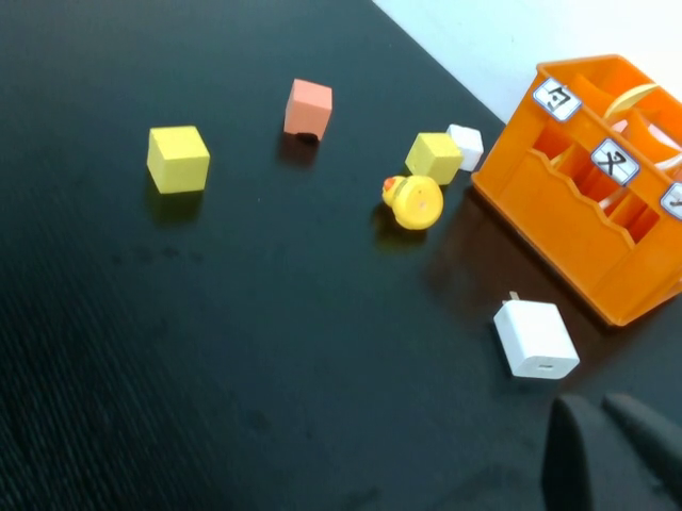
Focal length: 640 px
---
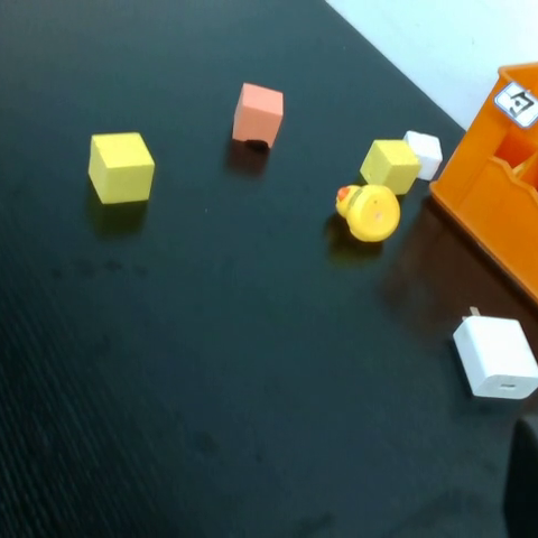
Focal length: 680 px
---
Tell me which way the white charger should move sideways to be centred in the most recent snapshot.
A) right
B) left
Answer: B)
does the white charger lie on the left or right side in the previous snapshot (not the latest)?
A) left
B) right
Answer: B)
